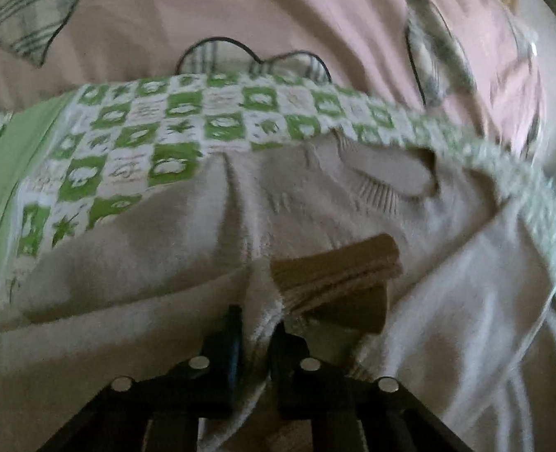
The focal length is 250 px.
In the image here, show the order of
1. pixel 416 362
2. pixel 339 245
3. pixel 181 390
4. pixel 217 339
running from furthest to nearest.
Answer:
pixel 339 245
pixel 416 362
pixel 217 339
pixel 181 390

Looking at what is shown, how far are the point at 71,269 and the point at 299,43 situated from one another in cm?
33.1

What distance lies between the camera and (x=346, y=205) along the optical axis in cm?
19.0

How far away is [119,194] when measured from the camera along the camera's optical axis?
0.526 ft

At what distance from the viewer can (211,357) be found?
0.243ft

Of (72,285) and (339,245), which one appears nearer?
(72,285)

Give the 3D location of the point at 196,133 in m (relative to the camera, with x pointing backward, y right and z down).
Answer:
(-0.210, -0.071, -0.084)

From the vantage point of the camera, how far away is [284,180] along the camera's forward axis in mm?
190

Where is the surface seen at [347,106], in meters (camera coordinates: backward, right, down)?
(-0.285, 0.088, -0.149)

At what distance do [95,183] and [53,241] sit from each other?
57 millimetres

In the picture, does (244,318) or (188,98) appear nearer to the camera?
(244,318)

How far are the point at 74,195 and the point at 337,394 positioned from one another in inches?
8.26

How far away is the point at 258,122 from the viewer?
234mm

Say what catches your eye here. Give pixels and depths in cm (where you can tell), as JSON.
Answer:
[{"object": "darker brown ribbed band", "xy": [339, 277]}, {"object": "neckline", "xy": [388, 170], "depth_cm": 23.7}]

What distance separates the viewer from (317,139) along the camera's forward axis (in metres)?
0.214

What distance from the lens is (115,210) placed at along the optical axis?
0.501ft

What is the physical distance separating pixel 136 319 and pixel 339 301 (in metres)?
0.094

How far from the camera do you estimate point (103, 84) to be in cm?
23.2
